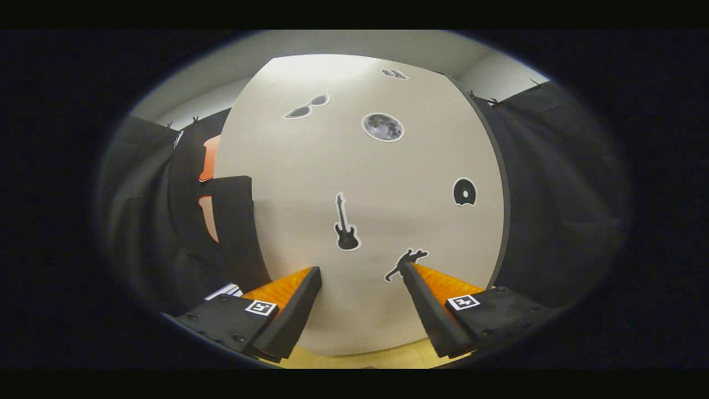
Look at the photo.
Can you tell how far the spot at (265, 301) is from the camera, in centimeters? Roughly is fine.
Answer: 8 centimeters
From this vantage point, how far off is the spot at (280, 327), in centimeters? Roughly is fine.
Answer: 6 centimeters
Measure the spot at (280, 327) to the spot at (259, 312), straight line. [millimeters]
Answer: 14 millimeters
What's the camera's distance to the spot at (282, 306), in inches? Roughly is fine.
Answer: 3 inches
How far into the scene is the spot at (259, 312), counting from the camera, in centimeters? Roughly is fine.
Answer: 7 centimeters
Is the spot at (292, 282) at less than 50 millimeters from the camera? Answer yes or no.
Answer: no
